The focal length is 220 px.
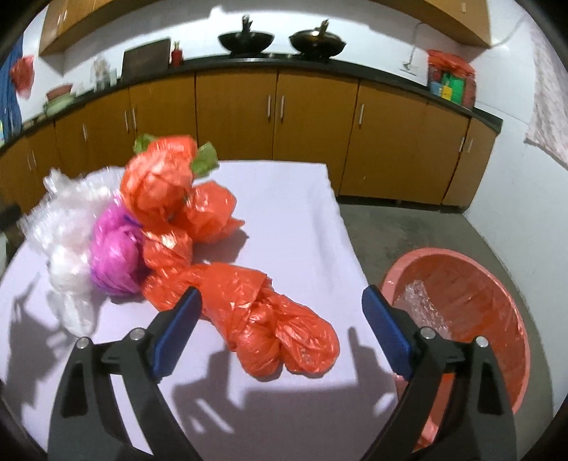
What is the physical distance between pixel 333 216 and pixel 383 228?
0.964 metres

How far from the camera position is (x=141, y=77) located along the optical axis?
2.256 ft

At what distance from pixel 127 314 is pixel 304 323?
164 mm

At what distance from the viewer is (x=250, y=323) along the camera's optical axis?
0.390ft

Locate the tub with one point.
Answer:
(497, 319)

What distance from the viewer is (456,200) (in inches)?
47.11

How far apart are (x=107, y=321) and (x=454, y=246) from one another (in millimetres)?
1474

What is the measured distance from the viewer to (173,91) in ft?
2.549

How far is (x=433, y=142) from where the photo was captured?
95.1 cm

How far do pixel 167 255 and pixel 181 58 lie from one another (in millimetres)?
1575

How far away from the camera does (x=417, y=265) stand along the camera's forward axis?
0.240 meters

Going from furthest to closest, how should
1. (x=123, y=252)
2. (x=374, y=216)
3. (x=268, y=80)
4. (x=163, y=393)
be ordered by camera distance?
(x=374, y=216)
(x=268, y=80)
(x=123, y=252)
(x=163, y=393)

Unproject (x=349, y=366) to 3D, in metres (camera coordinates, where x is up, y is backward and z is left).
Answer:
(-0.101, -0.134, -0.050)

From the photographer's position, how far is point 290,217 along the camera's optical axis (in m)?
0.281

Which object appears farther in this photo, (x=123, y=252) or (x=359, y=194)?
(x=359, y=194)

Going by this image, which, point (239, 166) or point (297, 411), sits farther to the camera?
point (239, 166)

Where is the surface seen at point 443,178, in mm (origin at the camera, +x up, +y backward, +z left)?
(340, -1096, -1037)

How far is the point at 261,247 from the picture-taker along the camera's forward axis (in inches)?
9.35
